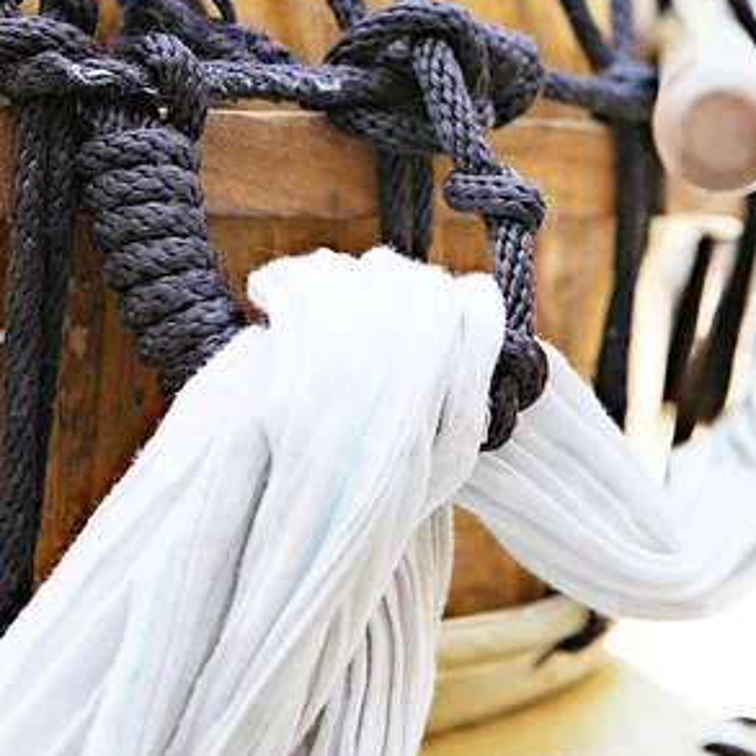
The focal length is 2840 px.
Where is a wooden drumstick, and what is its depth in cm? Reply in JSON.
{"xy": [718, 109], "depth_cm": 79.3}
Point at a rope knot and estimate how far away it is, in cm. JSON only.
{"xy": [416, 29], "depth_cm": 72.5}
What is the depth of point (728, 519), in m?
0.804
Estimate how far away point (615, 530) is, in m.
0.737
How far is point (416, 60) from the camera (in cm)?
72.4
